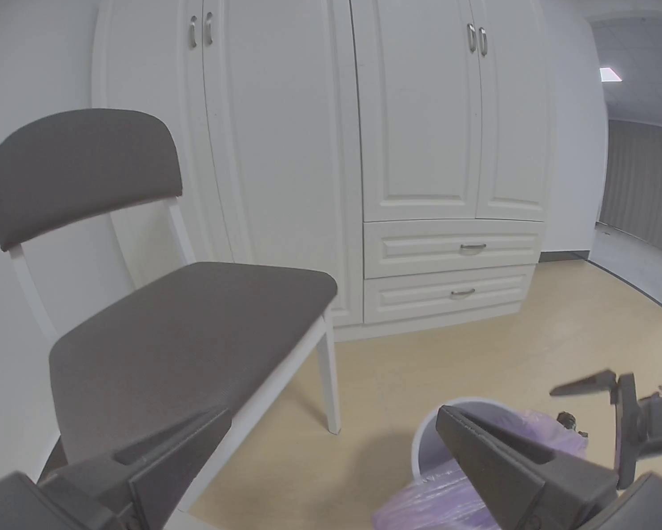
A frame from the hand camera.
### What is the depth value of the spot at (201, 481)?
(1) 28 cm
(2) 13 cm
2

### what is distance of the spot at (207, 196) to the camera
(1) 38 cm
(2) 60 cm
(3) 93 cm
2

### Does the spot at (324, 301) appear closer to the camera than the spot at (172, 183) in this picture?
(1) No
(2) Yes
2

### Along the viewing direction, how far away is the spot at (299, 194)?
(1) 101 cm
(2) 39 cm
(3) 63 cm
3

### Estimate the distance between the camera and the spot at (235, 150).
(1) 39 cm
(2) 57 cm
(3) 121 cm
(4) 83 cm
2

